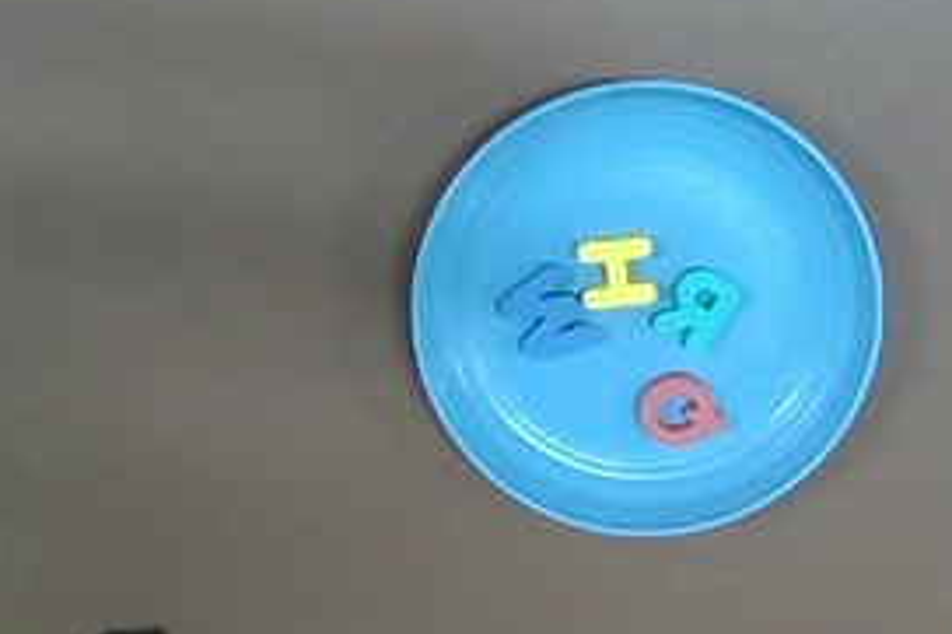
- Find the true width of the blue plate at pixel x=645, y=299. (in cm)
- 19.5 cm, roughly.
